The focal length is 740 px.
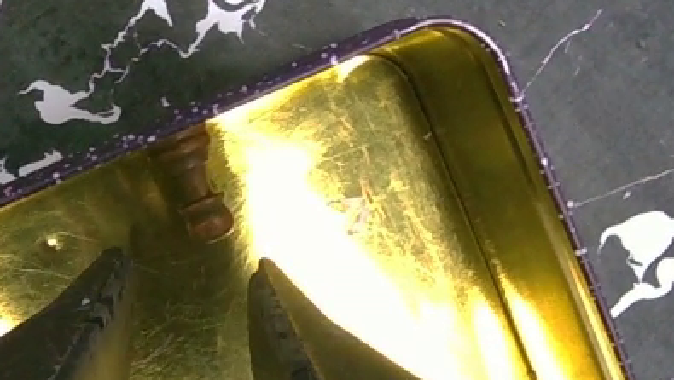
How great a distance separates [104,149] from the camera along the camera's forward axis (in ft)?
0.555

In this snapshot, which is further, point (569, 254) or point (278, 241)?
point (278, 241)

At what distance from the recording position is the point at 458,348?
0.625 ft

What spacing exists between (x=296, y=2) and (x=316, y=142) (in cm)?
3.4

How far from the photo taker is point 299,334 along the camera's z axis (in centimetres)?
10.0

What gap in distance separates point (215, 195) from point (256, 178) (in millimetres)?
11

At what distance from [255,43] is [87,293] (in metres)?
0.087

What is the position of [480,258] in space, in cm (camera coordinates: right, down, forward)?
(3.4, 1.7, 18.9)

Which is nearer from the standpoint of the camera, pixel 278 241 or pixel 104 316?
pixel 104 316

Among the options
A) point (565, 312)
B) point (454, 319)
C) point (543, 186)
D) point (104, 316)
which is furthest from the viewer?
point (454, 319)

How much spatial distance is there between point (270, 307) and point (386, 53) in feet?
0.284

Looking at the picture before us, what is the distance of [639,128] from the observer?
201mm

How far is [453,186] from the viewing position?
18.7 centimetres

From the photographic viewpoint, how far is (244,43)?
0.178 metres

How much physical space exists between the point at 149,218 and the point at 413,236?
0.064 m

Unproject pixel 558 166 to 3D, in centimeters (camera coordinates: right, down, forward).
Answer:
(5.4, -0.6, 19.8)

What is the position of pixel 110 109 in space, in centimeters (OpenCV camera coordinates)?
(-5.5, -1.9, 17.2)

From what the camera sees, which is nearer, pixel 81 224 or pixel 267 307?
pixel 267 307

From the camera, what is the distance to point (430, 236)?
0.613 ft

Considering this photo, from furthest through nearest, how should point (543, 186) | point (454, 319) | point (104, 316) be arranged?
point (454, 319), point (543, 186), point (104, 316)

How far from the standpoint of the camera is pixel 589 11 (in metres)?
0.196

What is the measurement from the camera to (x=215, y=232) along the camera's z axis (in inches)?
6.82

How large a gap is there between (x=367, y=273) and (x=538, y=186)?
0.174ft
